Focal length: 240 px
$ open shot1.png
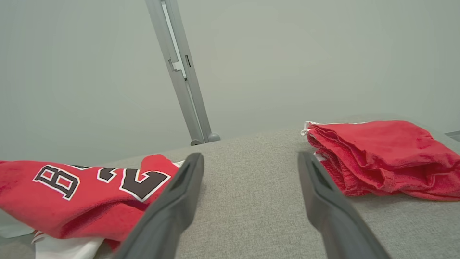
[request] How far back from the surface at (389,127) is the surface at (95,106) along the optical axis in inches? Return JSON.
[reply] {"value_in": 14.2}
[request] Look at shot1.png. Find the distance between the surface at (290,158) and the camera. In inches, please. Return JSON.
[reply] {"value_in": 13.7}
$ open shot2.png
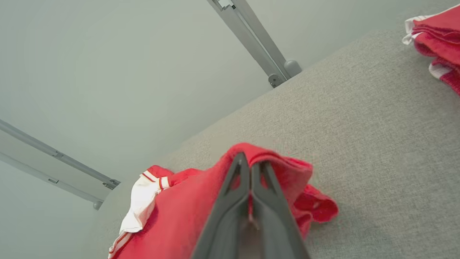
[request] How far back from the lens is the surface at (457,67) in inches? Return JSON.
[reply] {"value_in": 7.7}
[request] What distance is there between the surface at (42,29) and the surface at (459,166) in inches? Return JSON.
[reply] {"value_in": 33.1}
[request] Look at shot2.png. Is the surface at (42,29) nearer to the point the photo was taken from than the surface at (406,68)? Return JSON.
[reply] {"value": false}
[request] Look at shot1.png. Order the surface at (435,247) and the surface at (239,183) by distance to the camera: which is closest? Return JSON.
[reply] {"value": "surface at (435,247)"}
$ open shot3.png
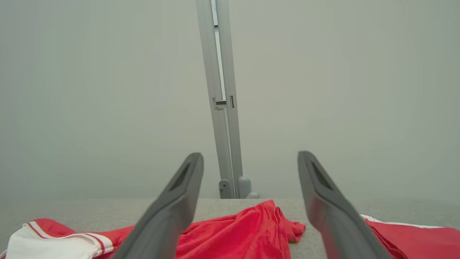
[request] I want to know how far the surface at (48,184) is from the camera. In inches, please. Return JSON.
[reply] {"value_in": 30.4}
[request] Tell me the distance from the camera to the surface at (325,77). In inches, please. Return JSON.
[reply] {"value_in": 20.3}
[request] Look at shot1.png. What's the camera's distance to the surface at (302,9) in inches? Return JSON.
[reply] {"value_in": 22.4}
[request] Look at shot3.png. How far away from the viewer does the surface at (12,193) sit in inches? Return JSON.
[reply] {"value_in": 32.6}
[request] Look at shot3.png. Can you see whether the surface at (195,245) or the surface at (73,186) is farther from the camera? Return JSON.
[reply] {"value": "surface at (73,186)"}
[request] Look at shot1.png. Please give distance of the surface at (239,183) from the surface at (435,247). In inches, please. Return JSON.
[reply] {"value_in": 8.3}
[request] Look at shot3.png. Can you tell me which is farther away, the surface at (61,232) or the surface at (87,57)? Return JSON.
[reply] {"value": "surface at (87,57)"}
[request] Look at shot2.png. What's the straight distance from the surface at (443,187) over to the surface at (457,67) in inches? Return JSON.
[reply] {"value_in": 4.3}
